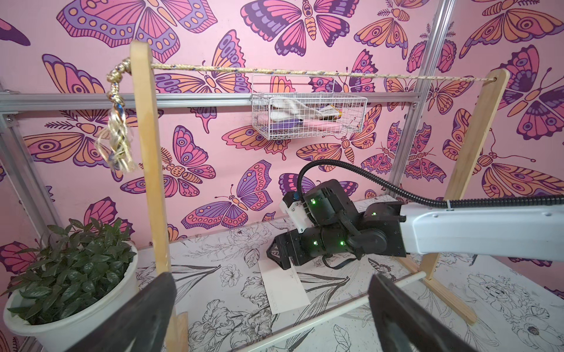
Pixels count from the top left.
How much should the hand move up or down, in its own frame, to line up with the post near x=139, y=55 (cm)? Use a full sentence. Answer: For the arm to point straight at the post near x=139, y=55, its up/down shift in the gripper's own frame is 9.4 cm up.
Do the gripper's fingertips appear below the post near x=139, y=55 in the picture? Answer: Yes.
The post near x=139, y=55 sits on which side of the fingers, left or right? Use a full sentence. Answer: With the gripper as reference, the post near x=139, y=55 sits to the left.
